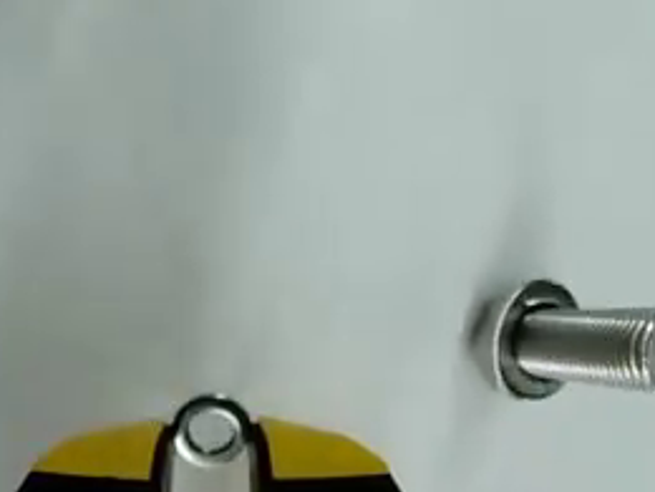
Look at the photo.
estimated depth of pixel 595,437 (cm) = 17.7
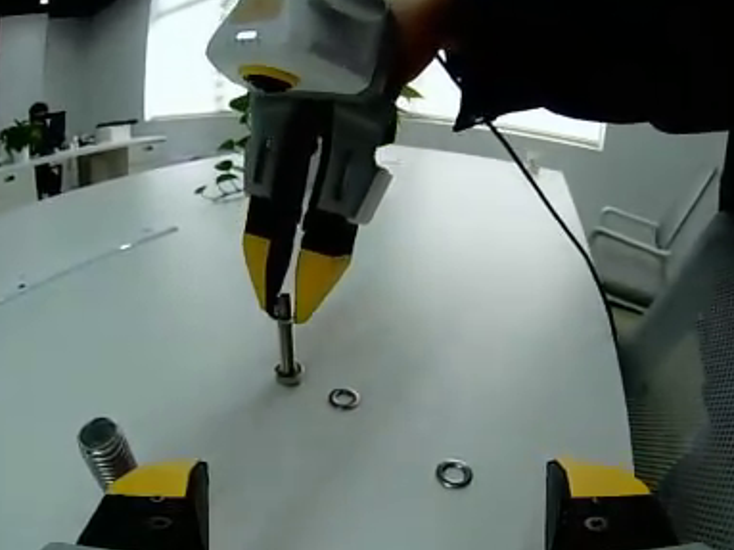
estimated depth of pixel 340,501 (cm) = 17.3
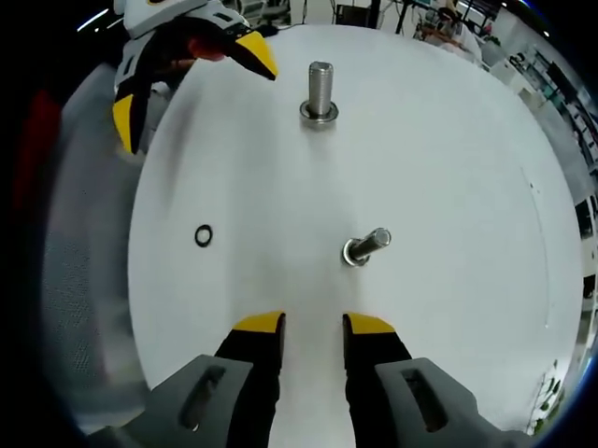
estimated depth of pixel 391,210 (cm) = 15.2
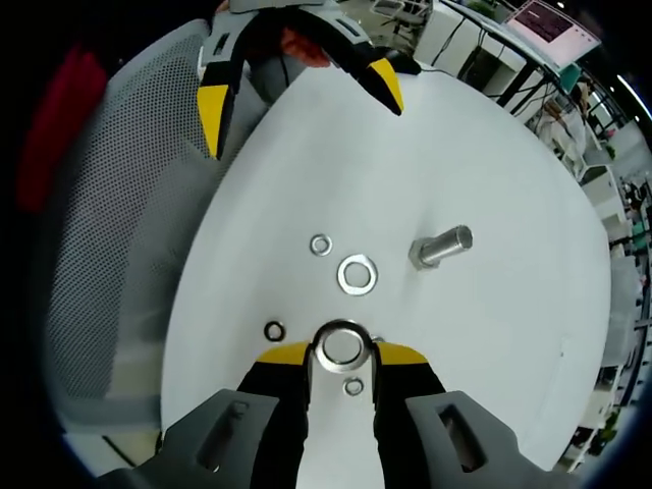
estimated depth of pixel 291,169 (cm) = 20.6
